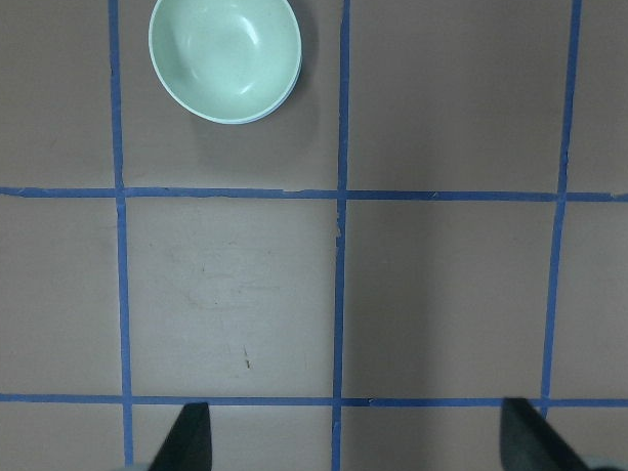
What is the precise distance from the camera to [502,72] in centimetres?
50.3

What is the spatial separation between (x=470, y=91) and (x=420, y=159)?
0.289 ft

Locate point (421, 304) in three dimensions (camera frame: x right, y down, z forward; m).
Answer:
(0.121, 0.078, 0.533)

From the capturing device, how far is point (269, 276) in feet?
1.737

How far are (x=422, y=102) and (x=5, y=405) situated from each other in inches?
23.03

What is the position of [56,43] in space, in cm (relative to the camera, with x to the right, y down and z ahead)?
(-27.0, -20.2, 49.9)

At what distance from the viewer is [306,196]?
1.702ft

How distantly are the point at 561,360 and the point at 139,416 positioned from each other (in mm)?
492

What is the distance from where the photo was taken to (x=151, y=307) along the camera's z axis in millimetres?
534

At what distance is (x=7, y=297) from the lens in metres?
0.532

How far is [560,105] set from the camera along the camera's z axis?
1.664 feet

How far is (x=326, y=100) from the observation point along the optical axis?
1.661 feet

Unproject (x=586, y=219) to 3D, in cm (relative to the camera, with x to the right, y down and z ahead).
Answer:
(30.2, -1.8, 52.3)

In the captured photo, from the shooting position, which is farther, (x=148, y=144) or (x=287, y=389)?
(x=287, y=389)

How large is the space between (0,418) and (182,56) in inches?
18.22

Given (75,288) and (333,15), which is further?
(75,288)

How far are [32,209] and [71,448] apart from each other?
28.3 centimetres

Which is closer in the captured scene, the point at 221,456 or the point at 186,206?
the point at 186,206

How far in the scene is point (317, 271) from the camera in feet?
1.735

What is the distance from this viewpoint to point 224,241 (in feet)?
1.721

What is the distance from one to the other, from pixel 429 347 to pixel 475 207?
16.7cm
